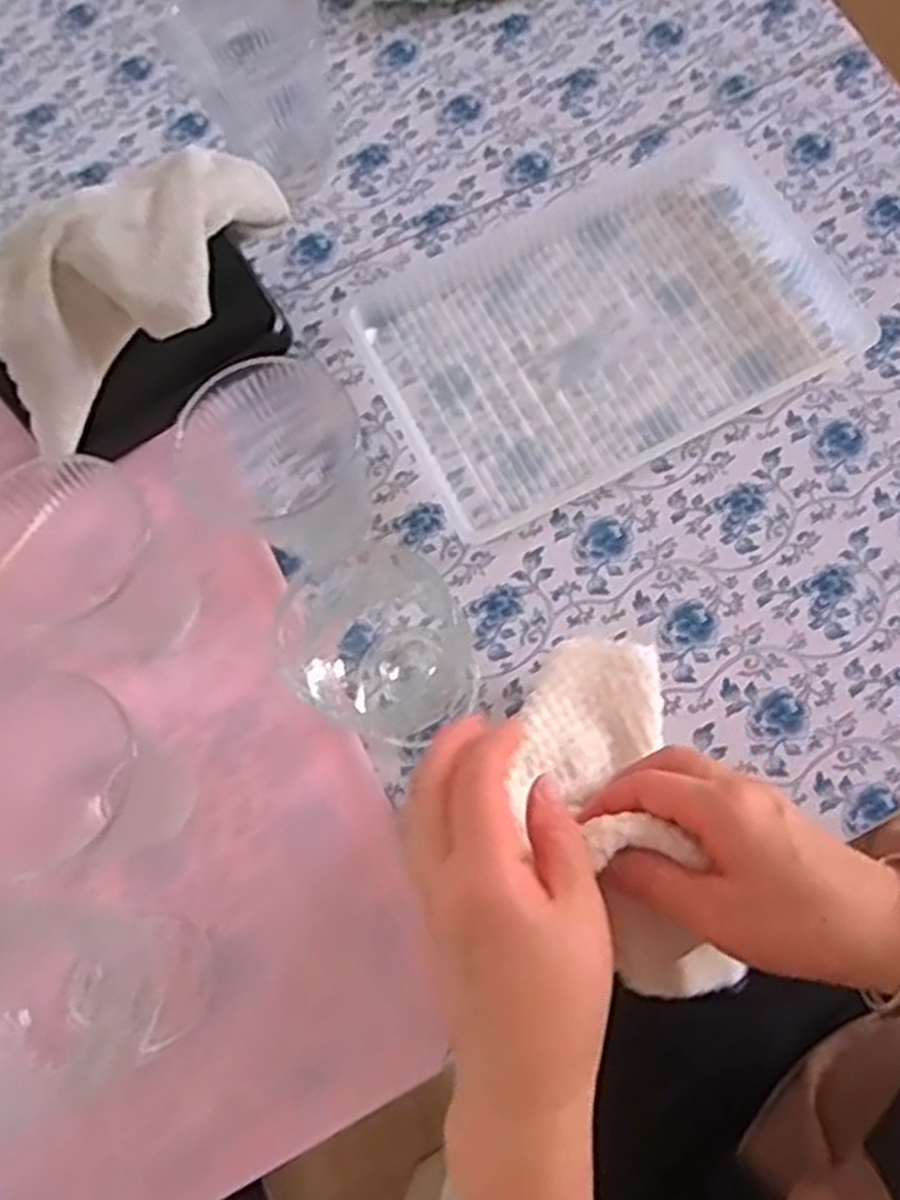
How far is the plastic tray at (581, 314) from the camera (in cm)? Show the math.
Edge pixels: (402, 434), (808, 231)
True size ≈ 24.3 cm
Apparent size = √((808 − 402)² + (434 − 231)²) = 454 px
Focal length ≈ 900 px
Distance from the camera = focal length × true size / apparent size = 900 × 24.3 / 454 = 48.2 cm
